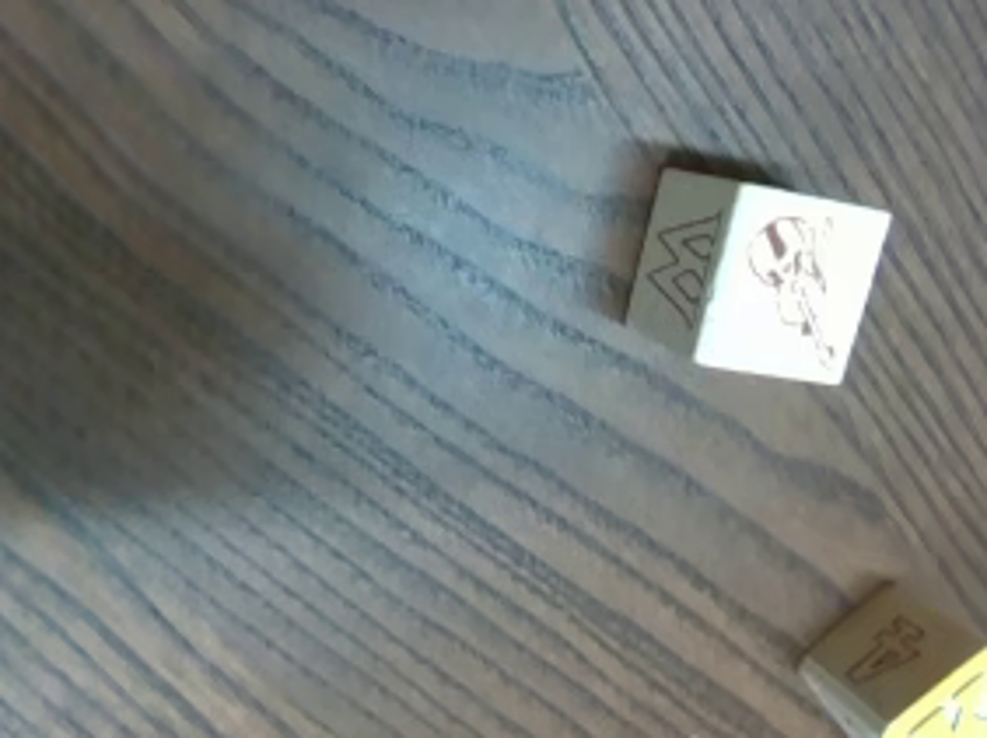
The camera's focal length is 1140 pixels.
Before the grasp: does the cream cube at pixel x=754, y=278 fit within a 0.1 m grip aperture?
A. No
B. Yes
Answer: B.
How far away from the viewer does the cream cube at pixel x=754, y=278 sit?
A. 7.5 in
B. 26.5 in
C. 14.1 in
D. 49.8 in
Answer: A.
